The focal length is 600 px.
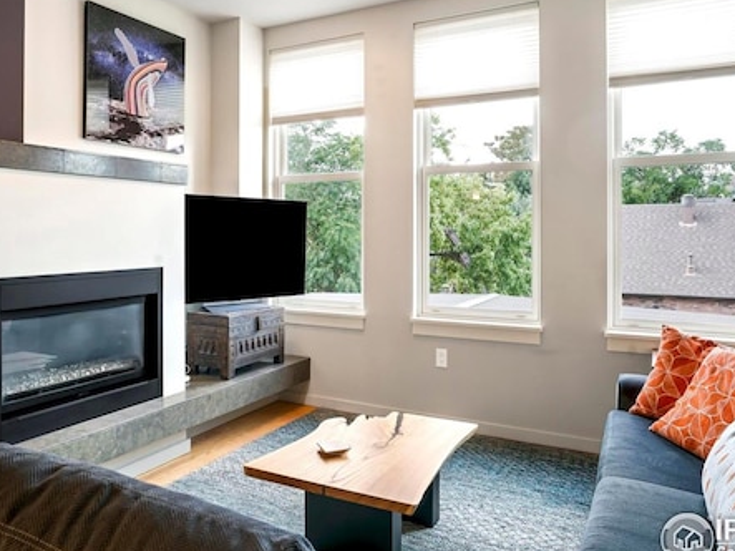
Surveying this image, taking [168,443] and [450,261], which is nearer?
[168,443]

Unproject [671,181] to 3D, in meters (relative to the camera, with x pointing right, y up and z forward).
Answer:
(1.61, 0.50, 3.25)

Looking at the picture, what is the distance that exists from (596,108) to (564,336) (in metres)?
1.27

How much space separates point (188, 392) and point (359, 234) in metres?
1.51

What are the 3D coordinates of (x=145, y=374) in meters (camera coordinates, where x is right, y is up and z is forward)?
(-1.20, -0.53, 3.19)

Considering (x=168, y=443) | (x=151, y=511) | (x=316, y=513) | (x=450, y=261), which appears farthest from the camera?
(x=450, y=261)

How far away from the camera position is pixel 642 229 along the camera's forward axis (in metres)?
3.32

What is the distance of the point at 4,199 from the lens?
2.39 meters

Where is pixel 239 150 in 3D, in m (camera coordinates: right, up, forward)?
(-0.88, 0.86, 4.01)

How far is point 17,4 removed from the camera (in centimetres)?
284

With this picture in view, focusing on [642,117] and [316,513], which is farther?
[642,117]

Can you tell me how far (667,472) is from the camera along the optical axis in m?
2.07

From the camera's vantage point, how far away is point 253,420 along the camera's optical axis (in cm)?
390

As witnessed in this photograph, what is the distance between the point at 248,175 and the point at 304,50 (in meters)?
0.97

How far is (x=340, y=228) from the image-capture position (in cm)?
409

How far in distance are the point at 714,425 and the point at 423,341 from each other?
1.84 m

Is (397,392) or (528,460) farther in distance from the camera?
(397,392)

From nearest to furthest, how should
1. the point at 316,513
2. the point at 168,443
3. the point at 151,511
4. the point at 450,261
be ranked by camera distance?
the point at 151,511 → the point at 316,513 → the point at 168,443 → the point at 450,261

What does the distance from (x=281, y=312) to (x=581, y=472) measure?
203 cm

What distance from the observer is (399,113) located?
3.81 meters

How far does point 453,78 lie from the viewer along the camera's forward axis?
3681 mm

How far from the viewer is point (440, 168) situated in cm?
377

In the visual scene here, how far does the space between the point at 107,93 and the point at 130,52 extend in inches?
13.0
